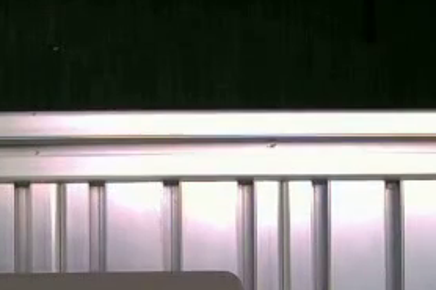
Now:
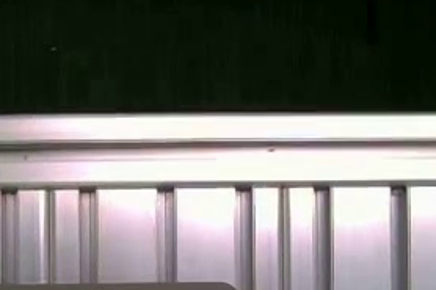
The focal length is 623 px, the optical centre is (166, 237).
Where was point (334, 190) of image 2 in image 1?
[332, 184]
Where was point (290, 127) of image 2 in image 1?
[290, 124]
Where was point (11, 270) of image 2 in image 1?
[24, 260]
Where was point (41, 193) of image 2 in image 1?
[53, 186]
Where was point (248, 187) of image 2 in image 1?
[250, 180]
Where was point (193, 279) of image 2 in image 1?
[198, 268]
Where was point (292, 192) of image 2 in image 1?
[291, 185]
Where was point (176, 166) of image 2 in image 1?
[181, 161]
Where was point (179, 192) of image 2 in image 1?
[184, 185]
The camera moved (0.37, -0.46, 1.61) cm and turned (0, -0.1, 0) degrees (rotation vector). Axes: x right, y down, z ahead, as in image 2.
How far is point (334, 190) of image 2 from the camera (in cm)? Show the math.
Same point in image 1: (332, 184)
Lens distortion: small
With the camera's turn undone = (332, 184) rotated by (0, 0.1, 0) degrees = (333, 184)
Shift in y = 184 - 190 = -6 px, too small to triangulate
Depth by eye ~ 31.6 cm
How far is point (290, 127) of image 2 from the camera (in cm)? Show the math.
Same point in image 1: (290, 124)
Lens distortion: small
With the camera's turn undone = (290, 124) rotated by (0, 0.1, 0) degrees = (291, 124)
Shift in y = 124 - 127 = -3 px, too small to triangulate
Depth by eye ~ 31.5 cm
